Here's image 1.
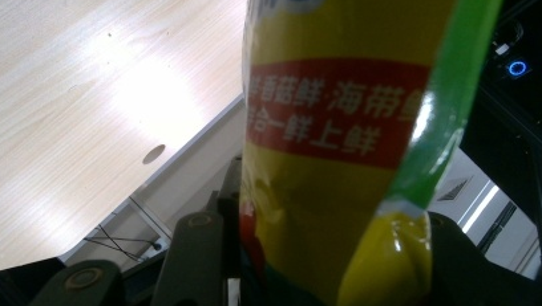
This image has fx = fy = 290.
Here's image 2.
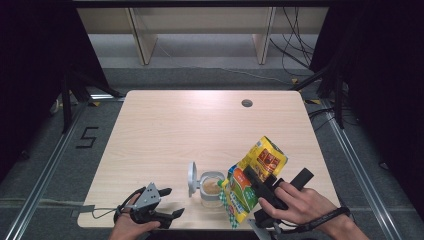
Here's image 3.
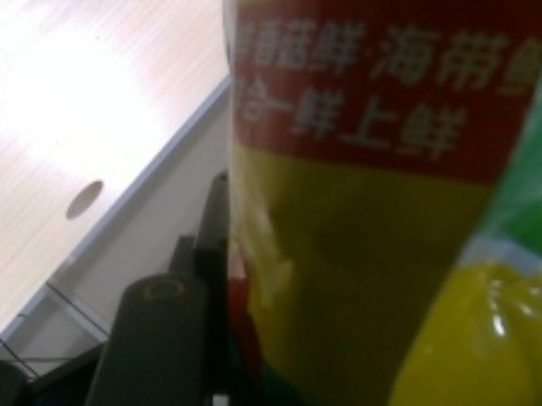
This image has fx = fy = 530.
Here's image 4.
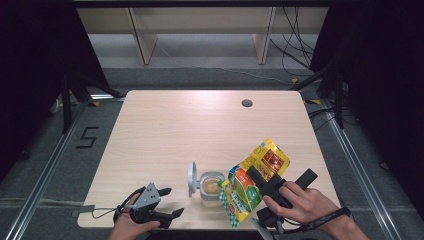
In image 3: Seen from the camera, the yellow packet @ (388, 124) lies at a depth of 5.3 centimeters.
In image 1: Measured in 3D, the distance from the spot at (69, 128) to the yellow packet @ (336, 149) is 33.6 centimeters.
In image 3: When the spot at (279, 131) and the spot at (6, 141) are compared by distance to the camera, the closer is the spot at (279, 131).
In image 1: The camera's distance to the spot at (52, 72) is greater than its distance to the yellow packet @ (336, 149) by 17.9 centimeters.
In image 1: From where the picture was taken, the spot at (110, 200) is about 55.8 centimeters away.
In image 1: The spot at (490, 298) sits 5.3 centimeters from the camera.
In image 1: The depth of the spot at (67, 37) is 21.8 centimeters.
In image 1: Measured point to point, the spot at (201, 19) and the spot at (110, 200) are 40.5 centimeters apart.
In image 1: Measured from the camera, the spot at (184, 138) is 61.8 centimeters away.
